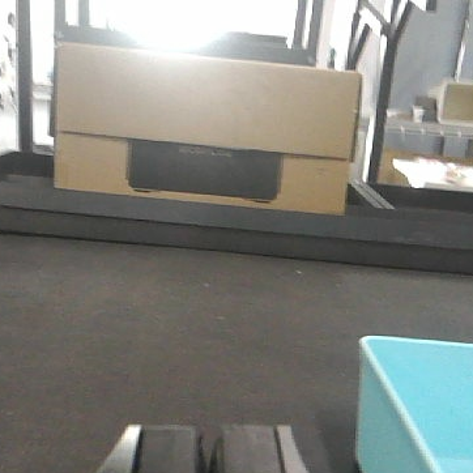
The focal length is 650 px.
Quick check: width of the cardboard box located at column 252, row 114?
209 millimeters.
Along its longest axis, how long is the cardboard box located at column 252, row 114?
454 millimeters.
